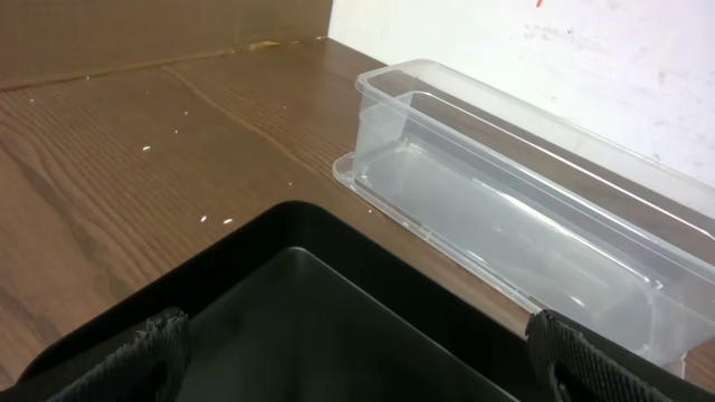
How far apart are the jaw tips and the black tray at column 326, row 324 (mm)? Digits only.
153
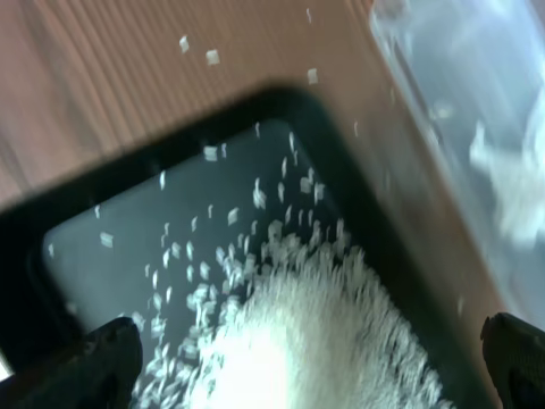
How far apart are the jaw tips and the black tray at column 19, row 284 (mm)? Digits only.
180
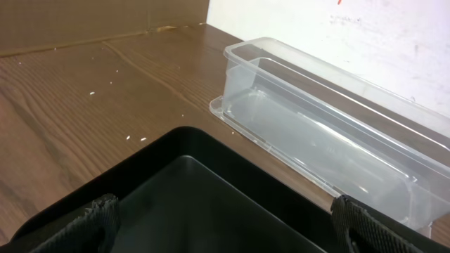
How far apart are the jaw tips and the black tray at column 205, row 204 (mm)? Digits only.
153
